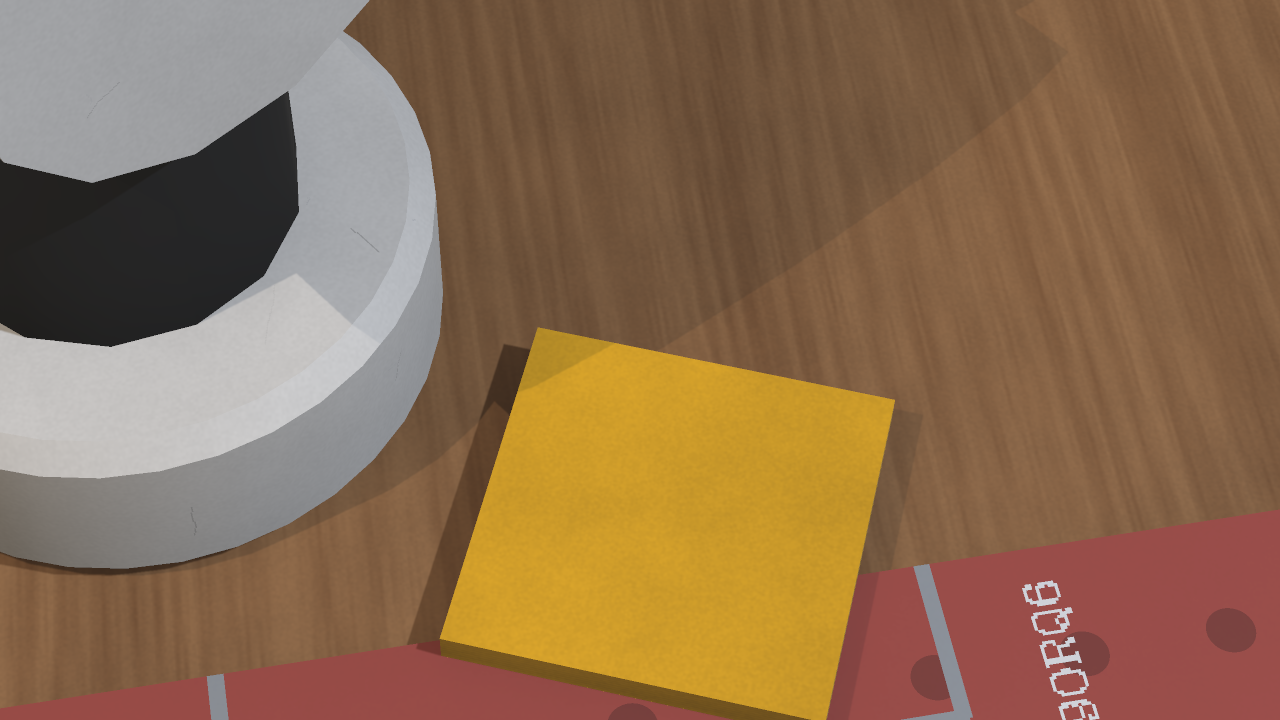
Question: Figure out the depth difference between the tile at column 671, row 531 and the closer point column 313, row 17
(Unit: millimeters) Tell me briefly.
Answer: My estimate is 63 mm.

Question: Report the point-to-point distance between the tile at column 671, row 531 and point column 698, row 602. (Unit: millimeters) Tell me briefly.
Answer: It's about 13 mm.

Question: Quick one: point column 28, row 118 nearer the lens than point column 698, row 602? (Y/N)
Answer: Y

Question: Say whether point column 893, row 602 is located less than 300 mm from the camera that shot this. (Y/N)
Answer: N

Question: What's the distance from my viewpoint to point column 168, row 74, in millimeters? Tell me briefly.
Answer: 342 mm, roughly.

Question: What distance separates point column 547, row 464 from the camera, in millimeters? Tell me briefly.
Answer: Somewhere near 427 mm.

